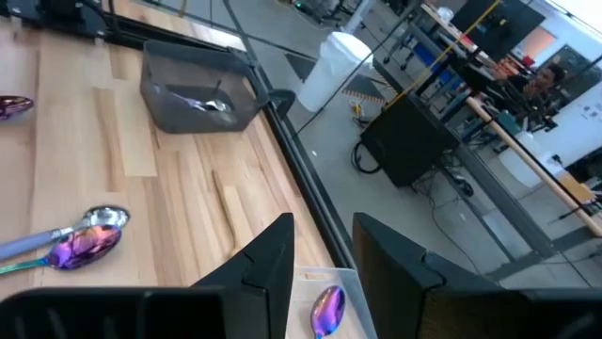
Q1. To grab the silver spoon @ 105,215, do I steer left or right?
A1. left

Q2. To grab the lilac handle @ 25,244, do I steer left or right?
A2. left

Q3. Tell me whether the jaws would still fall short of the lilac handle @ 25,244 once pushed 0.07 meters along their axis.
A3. Yep

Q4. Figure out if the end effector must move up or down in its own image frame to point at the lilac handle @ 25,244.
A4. down

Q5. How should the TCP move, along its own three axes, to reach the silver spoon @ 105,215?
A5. 0.239 meters to the left; 0.118 meters down; 0.221 meters forward

